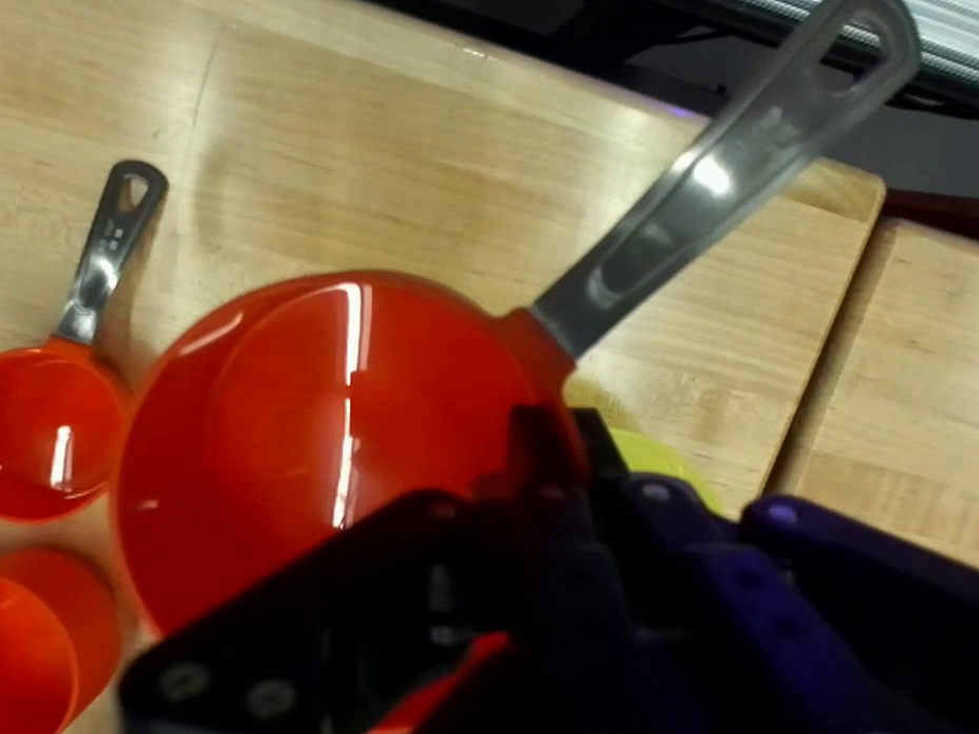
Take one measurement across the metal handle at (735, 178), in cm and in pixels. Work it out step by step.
True size: about 1.8 cm
Endpoints: (698, 136), (759, 205)
Size in the image = sqrt((759 - 698)^2 + (205 - 136)^2) = 92 px
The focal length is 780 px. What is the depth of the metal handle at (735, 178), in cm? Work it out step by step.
Distance = focal length * true size / size in the image = 780 * 1.8 / 92 = 15.3 cm
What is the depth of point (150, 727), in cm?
7.8
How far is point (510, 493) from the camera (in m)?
0.140
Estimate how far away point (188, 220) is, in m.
0.297
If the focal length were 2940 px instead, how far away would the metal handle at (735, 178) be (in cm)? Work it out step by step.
Distance = focal length * true size / size in the image = 2940 * 1.8 / 92 = 57.5 cm
